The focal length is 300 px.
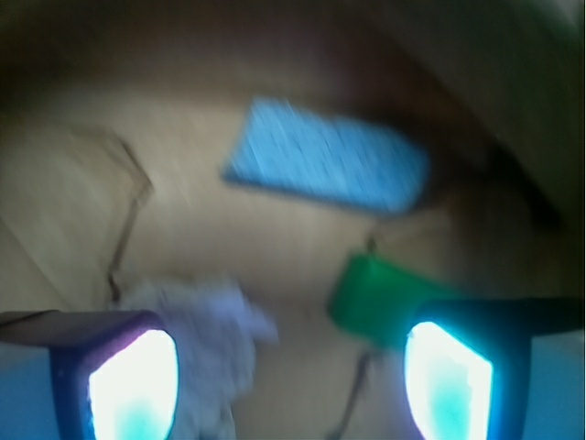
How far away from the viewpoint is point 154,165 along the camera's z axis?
0.114 m

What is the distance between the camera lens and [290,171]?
103 millimetres

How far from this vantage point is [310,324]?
0.126m

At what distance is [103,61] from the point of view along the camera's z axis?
10.6 centimetres

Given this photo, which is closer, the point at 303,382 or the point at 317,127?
the point at 317,127

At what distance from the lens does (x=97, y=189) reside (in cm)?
11.1

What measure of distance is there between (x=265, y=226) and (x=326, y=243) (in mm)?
26

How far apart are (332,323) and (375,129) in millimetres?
79

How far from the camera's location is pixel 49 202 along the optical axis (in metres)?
0.109

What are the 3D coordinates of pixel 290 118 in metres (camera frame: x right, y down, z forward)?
(0.004, -0.036, 0.102)

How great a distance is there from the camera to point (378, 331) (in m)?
0.112

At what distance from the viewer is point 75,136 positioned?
109mm

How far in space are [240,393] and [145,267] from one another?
0.064 metres

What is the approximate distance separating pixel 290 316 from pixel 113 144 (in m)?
0.097

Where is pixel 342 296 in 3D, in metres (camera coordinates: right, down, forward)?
(0.025, 0.028, 0.118)

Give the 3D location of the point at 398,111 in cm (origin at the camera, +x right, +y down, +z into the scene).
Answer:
(4.6, -4.3, 11.4)

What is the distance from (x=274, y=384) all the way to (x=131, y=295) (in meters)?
0.068

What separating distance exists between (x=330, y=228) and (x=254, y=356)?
0.061 meters

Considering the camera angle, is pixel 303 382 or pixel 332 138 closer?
pixel 332 138

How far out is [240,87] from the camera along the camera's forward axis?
0.370 feet

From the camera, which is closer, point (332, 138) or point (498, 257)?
point (332, 138)
